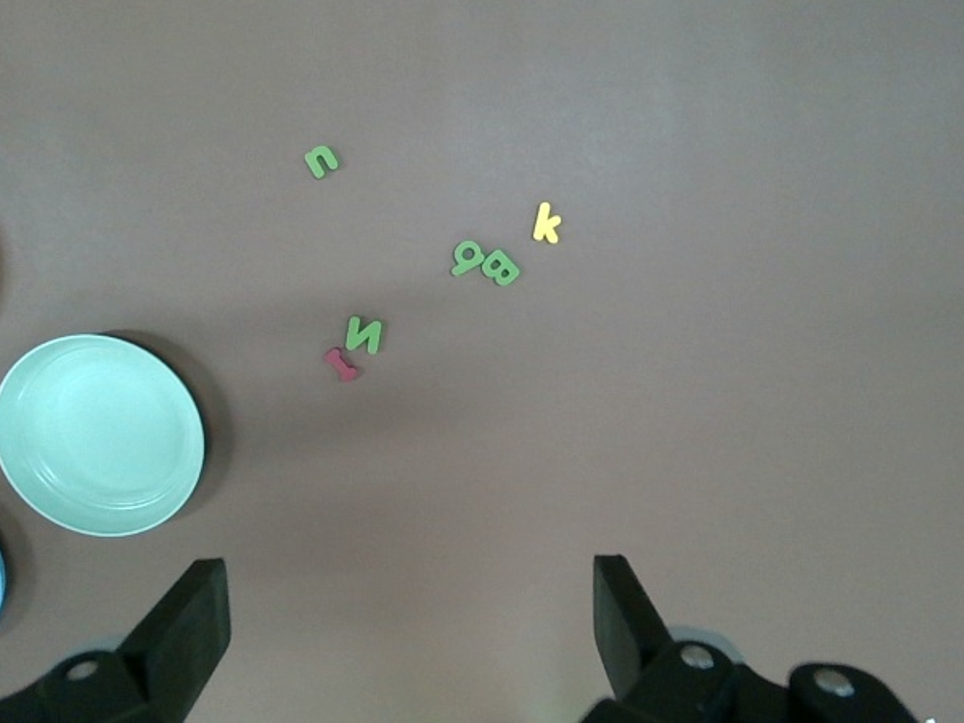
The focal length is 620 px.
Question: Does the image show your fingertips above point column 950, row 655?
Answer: yes

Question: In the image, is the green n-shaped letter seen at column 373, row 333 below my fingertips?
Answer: no

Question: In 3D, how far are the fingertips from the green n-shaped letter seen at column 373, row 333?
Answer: approximately 42.3 cm

